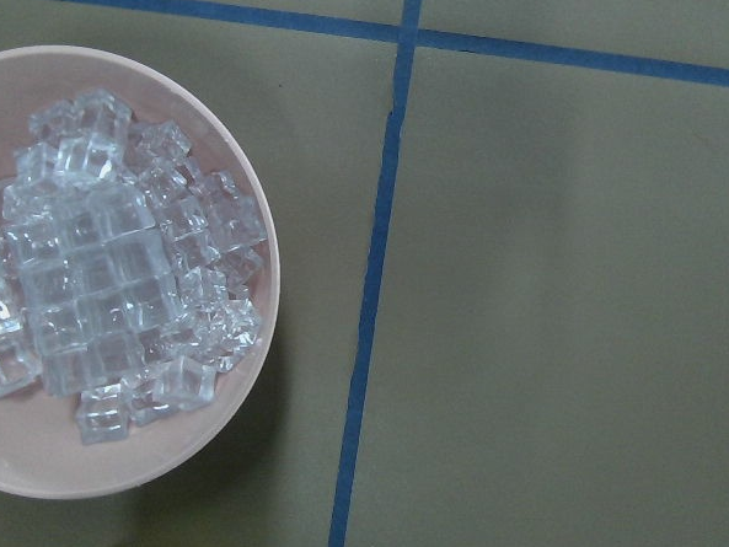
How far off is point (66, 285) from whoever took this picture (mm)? ~289 mm
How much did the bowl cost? Can't tell from the photo.
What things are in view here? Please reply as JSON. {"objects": ["pale pink bowl", "clear ice-like cubes", "blue lines", "greyish-tan surface"]}
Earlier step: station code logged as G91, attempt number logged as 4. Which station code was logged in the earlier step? G91
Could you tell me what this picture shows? A pale pink bowl holding clear, ice-like cubes sits on a greyish-tan surface marked with blue lines.
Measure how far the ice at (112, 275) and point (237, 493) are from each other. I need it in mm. ~157 mm
